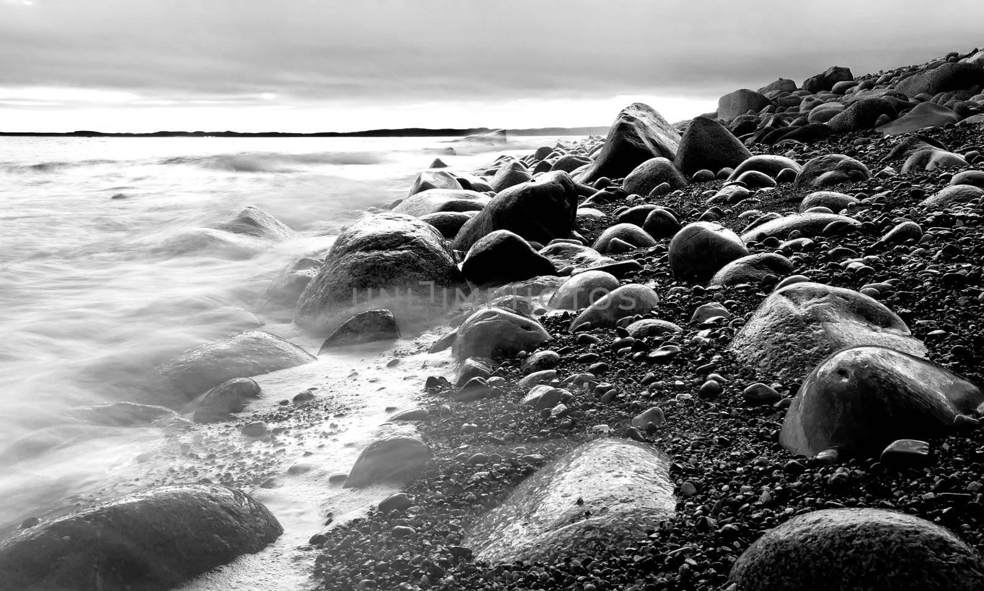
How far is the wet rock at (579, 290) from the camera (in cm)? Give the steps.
Edge pixels: (552, 308), (608, 273)
Real span: about 35.6 cm
Span in the image = sqrt((608 - 552)^2 + (308 - 273)^2) = 66 px
Focal length: about 730 px
Depth = focal length * real span / span in the image = 730 * 35.6 / 66 = 393.8 cm
